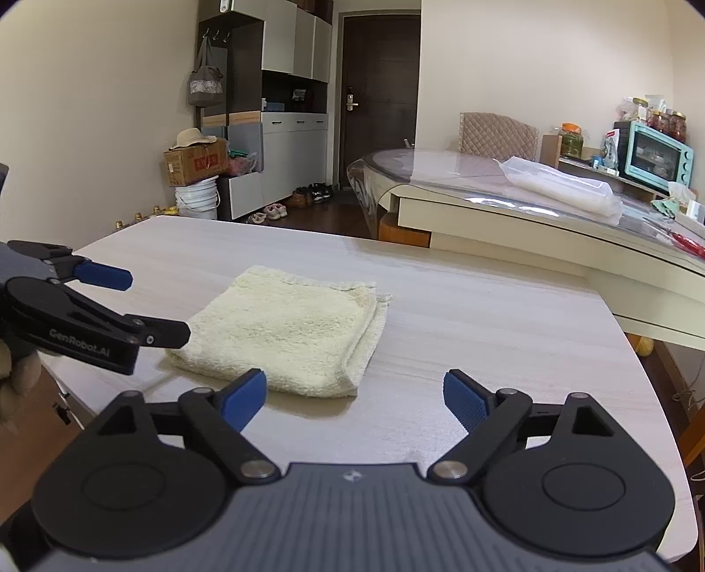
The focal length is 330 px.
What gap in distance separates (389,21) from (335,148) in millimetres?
1553

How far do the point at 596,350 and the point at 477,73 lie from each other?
5.726 ft

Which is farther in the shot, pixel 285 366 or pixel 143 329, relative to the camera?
pixel 285 366

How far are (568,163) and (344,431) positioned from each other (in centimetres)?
168.0

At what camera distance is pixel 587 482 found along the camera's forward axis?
0.140ft

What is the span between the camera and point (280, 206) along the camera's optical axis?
2.618 meters

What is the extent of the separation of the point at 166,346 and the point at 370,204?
39.9cm

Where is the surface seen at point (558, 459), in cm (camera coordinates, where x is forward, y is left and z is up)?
(5.2, -4.2, -3.3)

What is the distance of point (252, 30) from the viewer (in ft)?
5.812

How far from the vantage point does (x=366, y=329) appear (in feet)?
0.787

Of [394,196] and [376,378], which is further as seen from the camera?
[394,196]

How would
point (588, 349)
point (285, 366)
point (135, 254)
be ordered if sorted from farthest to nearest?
point (135, 254), point (588, 349), point (285, 366)

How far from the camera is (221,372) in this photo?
20.1 centimetres

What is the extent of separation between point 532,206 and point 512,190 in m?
0.071

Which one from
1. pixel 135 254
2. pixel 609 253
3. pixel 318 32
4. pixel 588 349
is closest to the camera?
pixel 588 349

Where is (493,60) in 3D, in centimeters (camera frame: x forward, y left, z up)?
(129.5, -74.1, 127.5)

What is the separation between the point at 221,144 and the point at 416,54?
208.6 centimetres

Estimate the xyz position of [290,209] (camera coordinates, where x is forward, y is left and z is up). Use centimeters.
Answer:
(281.8, 58.4, 78.3)

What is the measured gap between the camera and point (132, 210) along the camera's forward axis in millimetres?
1645

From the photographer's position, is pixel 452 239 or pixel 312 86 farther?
pixel 312 86

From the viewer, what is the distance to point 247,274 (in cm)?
30.2

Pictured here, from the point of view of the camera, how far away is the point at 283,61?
2111 millimetres

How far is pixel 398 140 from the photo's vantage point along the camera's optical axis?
2.992m
